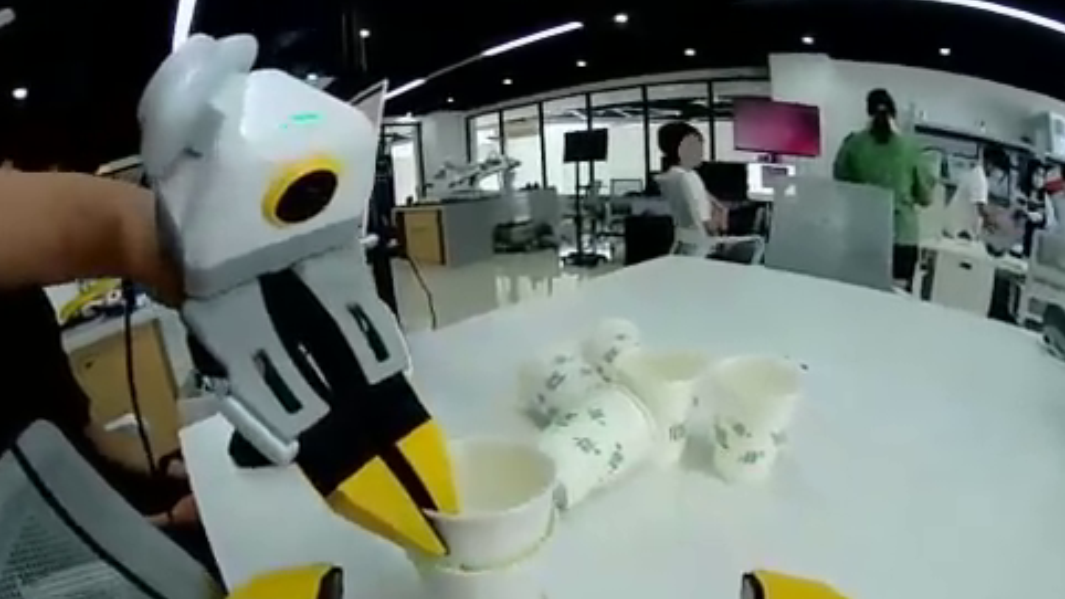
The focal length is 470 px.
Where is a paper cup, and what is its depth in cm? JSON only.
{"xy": [595, 445], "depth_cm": 30.9}
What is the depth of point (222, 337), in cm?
13.6
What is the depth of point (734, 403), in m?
0.31
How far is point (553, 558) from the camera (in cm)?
27.9
